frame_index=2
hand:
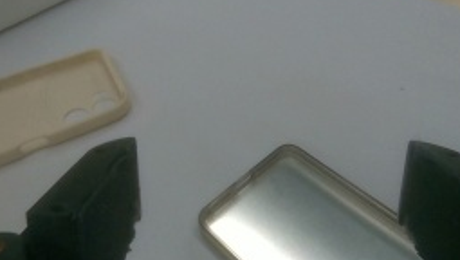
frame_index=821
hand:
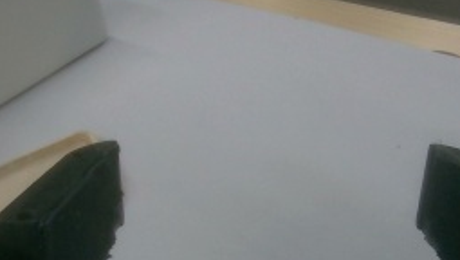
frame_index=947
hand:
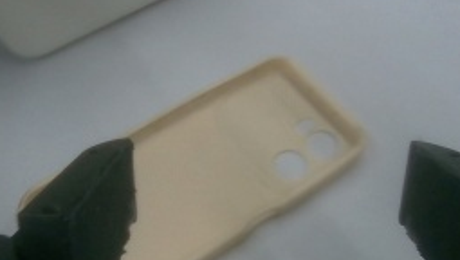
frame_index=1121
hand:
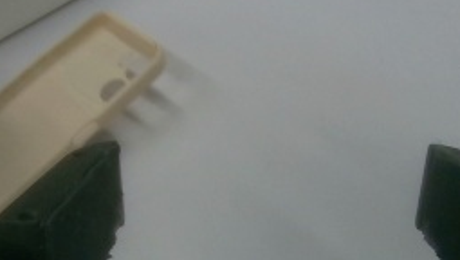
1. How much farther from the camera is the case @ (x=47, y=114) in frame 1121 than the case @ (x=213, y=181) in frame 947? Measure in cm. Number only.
7.1
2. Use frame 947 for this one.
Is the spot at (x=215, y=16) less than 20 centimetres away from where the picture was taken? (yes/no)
no
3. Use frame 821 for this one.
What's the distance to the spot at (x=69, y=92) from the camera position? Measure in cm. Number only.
36.4
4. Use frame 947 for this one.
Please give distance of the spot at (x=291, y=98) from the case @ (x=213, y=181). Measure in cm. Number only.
6.6
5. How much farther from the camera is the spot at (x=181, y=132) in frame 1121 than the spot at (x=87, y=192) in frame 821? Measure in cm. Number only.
17.5
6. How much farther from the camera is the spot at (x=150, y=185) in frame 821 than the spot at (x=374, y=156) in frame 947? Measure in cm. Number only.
7.6
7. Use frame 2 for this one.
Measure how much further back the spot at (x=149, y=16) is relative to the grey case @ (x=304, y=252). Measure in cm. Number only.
16.0
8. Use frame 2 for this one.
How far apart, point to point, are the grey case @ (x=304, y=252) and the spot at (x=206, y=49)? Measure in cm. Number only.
18.8
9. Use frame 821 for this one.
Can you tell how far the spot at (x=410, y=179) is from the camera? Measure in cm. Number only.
25.8
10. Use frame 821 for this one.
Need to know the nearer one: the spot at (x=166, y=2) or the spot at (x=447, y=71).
spot at (x=447, y=71)
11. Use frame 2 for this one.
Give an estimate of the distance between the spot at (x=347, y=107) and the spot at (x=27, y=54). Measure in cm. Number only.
26.5
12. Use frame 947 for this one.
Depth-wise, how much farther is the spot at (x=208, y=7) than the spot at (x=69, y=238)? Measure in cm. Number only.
20.5
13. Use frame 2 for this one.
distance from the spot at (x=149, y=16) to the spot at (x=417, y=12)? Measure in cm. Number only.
24.3
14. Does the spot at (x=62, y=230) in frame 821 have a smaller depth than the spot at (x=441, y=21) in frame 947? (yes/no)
yes
